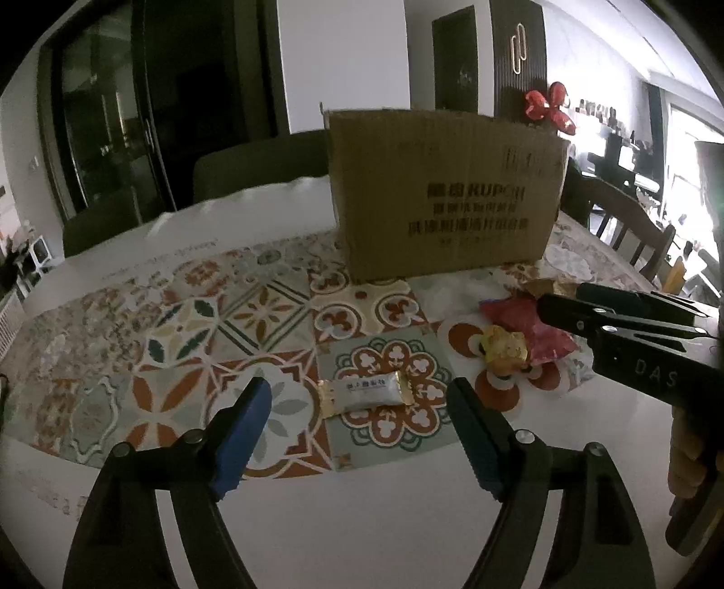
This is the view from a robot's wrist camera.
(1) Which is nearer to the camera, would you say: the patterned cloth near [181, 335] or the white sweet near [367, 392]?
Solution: The white sweet
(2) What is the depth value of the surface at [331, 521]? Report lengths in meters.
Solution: ~0.115 m
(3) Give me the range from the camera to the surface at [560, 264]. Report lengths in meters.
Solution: ~0.276 m
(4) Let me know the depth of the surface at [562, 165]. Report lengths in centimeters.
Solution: ~19.3 cm
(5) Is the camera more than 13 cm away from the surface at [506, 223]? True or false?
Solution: True
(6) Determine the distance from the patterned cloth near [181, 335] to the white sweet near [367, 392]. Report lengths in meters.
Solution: ~0.185 m
